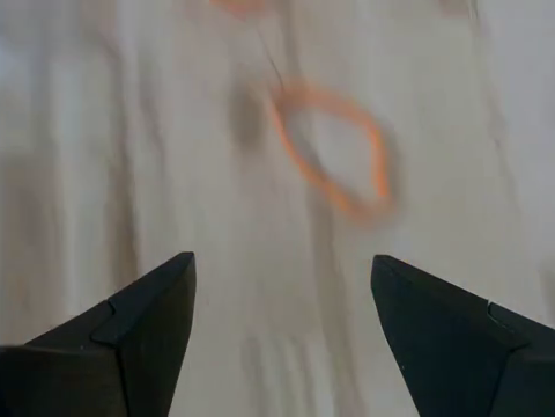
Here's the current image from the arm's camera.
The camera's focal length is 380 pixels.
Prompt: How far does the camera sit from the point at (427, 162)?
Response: roughly 17.5 cm

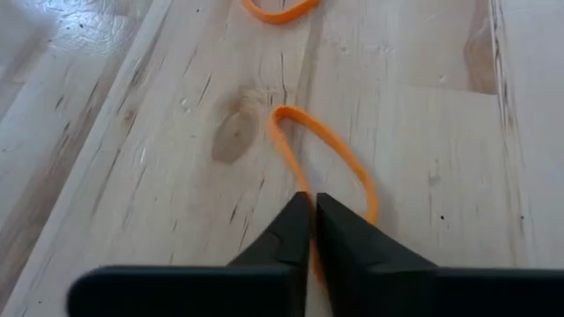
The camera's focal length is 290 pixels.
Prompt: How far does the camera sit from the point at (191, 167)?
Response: roughly 8.7 cm

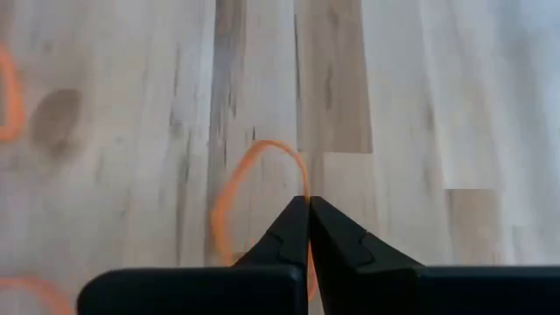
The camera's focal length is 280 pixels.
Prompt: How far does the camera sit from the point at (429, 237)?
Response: roughly 15.4 cm

